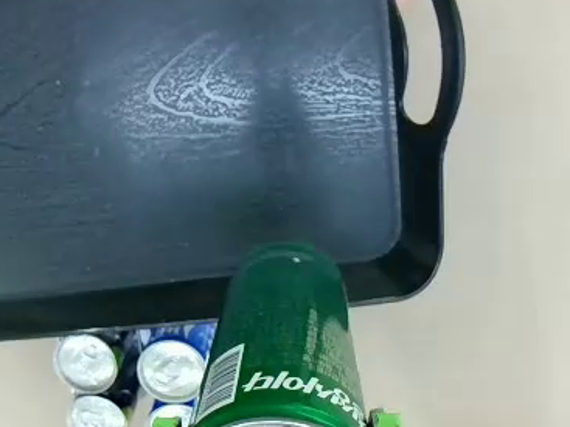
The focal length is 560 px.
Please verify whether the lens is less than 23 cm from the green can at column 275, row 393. yes
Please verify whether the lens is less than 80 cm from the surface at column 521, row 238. yes
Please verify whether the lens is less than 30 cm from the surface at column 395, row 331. no
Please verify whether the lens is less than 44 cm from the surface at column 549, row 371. no
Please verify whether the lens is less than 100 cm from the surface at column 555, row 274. yes
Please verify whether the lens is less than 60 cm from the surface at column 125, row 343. yes
